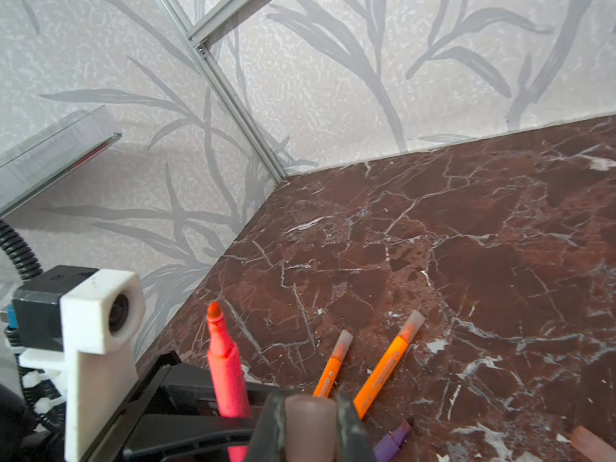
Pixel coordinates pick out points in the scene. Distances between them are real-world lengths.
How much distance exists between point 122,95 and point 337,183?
49.5cm

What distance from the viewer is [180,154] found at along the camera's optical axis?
30.71 inches

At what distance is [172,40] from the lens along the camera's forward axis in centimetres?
76.2

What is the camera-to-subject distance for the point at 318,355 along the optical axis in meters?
0.43

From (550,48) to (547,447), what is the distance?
48.0 cm

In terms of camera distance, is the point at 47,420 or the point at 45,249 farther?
the point at 45,249

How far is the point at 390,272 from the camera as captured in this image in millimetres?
459

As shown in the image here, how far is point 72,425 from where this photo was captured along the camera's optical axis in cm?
16.1

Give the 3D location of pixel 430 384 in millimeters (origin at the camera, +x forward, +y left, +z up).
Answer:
(329, -120, -141)

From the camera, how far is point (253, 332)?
0.53 m

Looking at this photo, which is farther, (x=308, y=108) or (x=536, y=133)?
(x=308, y=108)

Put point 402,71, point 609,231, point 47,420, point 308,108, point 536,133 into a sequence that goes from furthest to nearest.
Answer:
point 308,108 > point 402,71 > point 536,133 > point 609,231 > point 47,420

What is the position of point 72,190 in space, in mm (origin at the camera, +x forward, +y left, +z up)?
(632, 458, 75)

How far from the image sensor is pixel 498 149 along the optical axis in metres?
0.52

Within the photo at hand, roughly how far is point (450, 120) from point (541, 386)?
46.1cm

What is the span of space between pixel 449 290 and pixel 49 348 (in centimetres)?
37.3

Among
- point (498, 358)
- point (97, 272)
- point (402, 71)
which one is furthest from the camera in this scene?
point (402, 71)

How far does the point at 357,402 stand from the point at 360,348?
6.9 cm

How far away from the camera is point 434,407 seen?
31.4 centimetres

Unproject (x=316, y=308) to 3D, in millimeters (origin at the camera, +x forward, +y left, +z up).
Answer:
(489, -12, -106)

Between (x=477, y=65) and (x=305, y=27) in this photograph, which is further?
(x=305, y=27)

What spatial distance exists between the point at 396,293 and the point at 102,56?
2.352 ft

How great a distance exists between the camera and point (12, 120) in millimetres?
569
